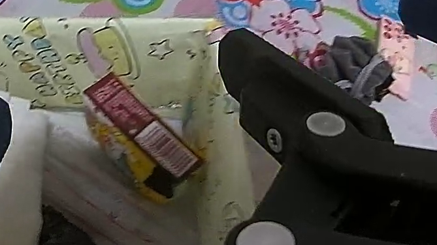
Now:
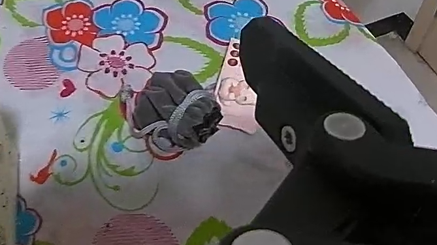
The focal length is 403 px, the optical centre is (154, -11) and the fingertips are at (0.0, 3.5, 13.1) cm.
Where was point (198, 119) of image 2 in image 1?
[381, 80]
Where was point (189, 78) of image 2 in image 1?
[368, 43]
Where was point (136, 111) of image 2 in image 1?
[318, 70]
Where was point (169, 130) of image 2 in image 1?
[353, 89]
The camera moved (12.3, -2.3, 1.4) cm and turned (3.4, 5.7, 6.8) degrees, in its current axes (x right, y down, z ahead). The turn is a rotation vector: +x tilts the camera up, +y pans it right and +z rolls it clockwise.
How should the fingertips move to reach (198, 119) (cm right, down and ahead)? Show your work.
Match in image 1: (381, 80)
Lens distortion: too large to triangulate
Estimated depth: about 26.0 cm
Right of the camera: about 3.0 cm
Down from the camera: about 8.8 cm
From the fingertips = (right, down, depth) - fingertips = (3.0, 8.8, 26.0) - (0.0, 3.5, 13.1) = (3.0, 5.3, 12.9) cm
Between the fingers? no
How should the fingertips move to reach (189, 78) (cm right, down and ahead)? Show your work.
Match in image 1: (368, 43)
Lens distortion: too large to triangulate
Estimated depth: about 28.8 cm
Right of the camera: about 2.6 cm
Down from the camera: about 6.5 cm
From the fingertips = (right, down, depth) - fingertips = (2.6, 6.5, 28.8) - (0.0, 3.5, 13.1) = (2.6, 3.0, 15.7) cm
Between the fingers? no
